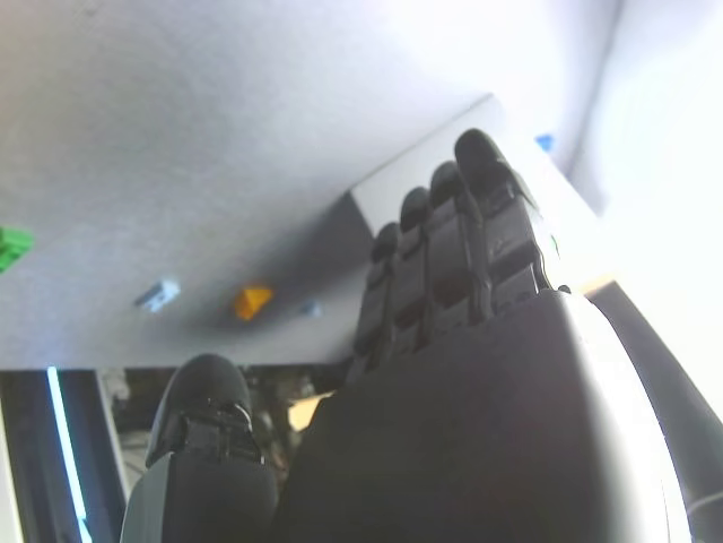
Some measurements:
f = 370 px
deeper of point (308, 32) and point (394, 165):
point (394, 165)
nearer item, point (52, 83) vs point (55, 148):
point (52, 83)
distance point (407, 77) to point (394, 165) (millimetres):
76
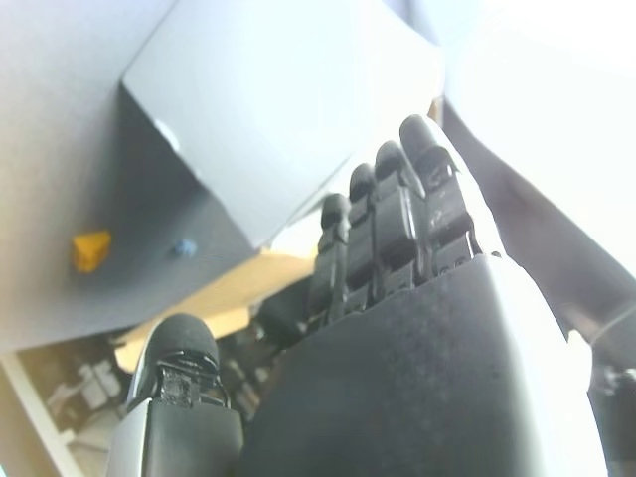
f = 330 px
deeper of point (98, 186) and point (113, 37):
point (98, 186)
nearer item, point (367, 89) vs point (142, 155):
point (367, 89)
distance point (367, 89) to point (98, 186) (millimetres):
255
